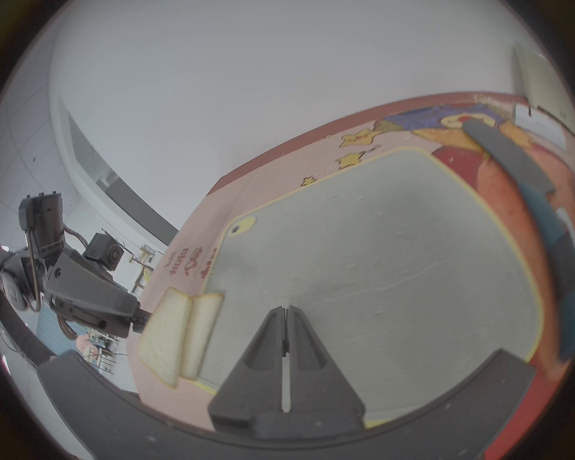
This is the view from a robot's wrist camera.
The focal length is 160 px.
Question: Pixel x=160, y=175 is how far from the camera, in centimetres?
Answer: ~61.6 cm

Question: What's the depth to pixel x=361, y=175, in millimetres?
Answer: ~138 mm

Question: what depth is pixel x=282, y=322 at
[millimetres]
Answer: ~75 mm

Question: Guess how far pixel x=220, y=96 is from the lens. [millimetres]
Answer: ~310 mm

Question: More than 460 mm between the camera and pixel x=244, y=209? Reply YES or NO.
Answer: NO

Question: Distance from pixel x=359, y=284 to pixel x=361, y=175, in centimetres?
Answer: ~10.6 cm

